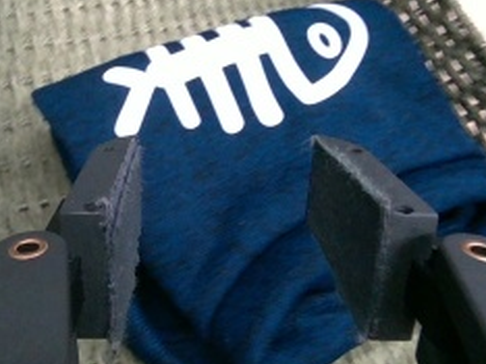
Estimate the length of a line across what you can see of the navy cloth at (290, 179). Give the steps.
Actual size ≈ 15.4 cm
Opposite edges: (232, 25), (354, 346)
Size in pixels = √((354 − 232)² + (346 − 25)²) = 343 px
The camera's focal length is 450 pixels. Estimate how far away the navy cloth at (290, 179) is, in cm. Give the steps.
Distance = focal length × actual size ÷ size in pixels = 450 × 15.4 ÷ 343 = 20.2 cm
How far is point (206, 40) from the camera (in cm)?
22.3
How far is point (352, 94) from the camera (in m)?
0.227
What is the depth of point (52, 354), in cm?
5.1
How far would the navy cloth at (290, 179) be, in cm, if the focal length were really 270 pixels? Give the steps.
Distance = focal length × actual size ÷ size in pixels = 270 × 15.4 ÷ 343 = 12.1 cm
